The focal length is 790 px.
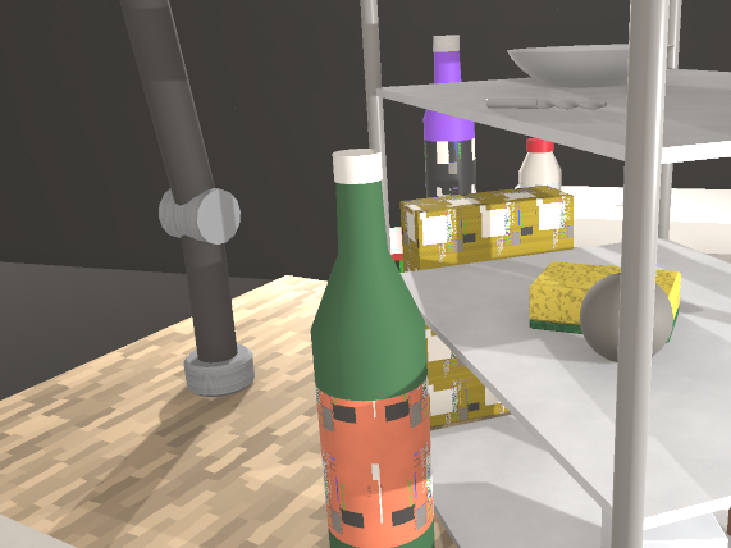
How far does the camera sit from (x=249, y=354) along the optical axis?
88.7 cm

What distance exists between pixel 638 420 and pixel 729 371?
0.187 meters

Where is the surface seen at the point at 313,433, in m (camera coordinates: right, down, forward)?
(-0.051, 0.155, 0.772)

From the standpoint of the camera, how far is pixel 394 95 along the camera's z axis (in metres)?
0.587

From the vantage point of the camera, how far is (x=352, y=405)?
0.501 m

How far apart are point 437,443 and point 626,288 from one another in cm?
45.4

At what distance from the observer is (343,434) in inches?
20.10

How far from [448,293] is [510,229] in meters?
0.129

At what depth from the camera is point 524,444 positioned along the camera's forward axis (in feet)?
2.324

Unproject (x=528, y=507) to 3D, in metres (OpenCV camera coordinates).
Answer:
(0.129, 0.185, 0.617)

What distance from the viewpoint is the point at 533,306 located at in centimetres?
54.3

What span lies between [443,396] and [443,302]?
6.89 inches

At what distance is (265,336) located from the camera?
40.50 inches

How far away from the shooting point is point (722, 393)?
436 mm

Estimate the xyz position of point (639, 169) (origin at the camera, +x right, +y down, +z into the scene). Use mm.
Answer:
(100, -38, 280)

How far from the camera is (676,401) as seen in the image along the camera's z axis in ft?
1.415
